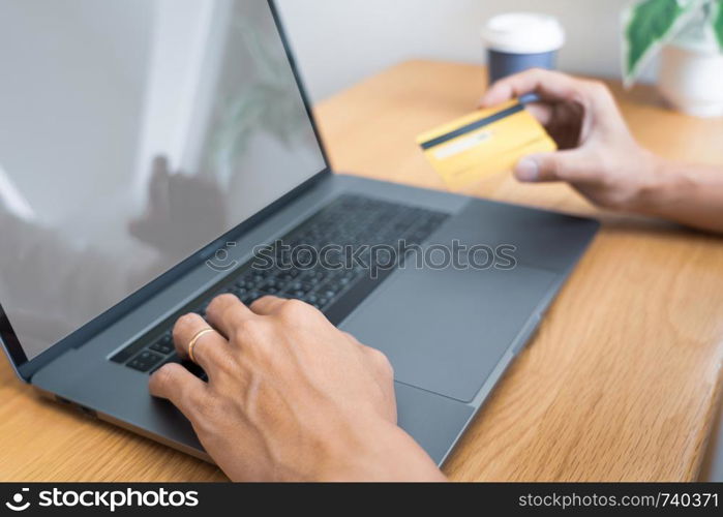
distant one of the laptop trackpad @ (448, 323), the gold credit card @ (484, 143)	The gold credit card.
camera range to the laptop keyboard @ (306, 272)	26.8 inches.
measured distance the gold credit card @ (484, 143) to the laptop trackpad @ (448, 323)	6.2 inches.
